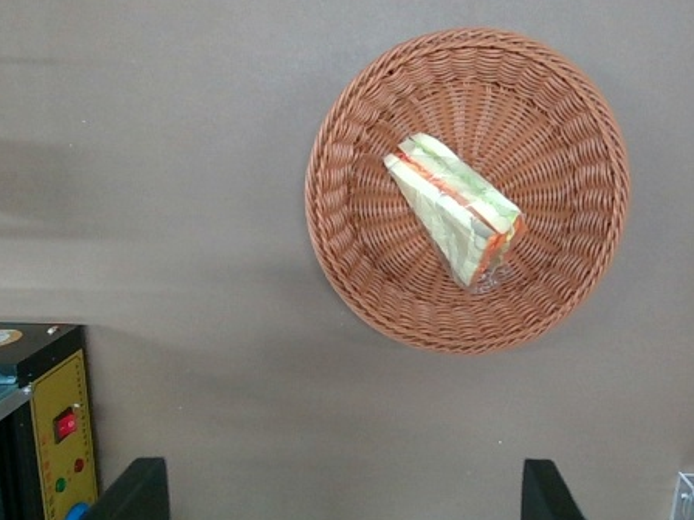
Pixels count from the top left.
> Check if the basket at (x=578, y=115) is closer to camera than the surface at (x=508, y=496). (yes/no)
yes
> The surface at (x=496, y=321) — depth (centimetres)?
Looks like 57.5 cm.
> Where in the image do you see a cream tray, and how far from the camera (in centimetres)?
I can't answer that: there isn't a cream tray in the photo.
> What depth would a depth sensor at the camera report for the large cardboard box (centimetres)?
I don't see a large cardboard box.
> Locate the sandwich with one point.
(x=453, y=209)
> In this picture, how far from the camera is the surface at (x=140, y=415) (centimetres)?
I'd estimate 65.9 cm.
